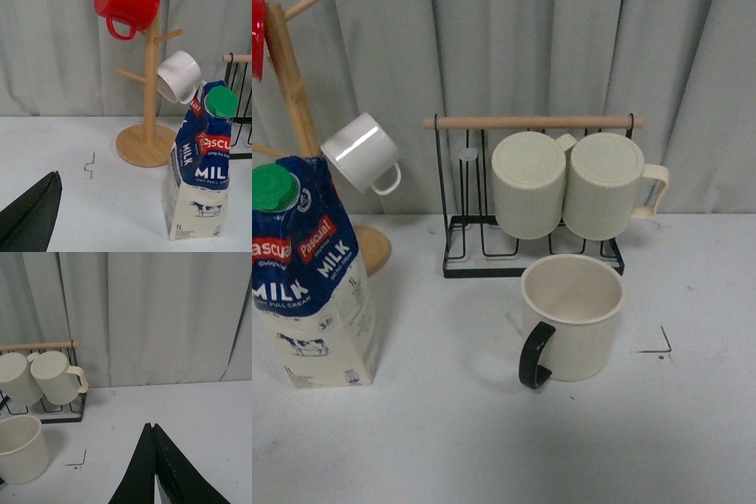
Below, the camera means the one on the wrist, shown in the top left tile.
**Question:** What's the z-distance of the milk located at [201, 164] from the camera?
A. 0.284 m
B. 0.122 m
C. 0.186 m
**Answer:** A. 0.284 m

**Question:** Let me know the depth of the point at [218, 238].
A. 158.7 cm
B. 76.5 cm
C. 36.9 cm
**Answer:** C. 36.9 cm

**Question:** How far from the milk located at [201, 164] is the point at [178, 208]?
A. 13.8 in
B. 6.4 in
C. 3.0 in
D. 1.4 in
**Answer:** C. 3.0 in

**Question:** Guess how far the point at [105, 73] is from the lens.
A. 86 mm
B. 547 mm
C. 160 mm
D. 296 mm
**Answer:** B. 547 mm

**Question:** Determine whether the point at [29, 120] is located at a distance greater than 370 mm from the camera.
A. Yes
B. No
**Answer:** A. Yes

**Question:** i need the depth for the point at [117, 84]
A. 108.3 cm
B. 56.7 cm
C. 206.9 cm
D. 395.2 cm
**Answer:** B. 56.7 cm

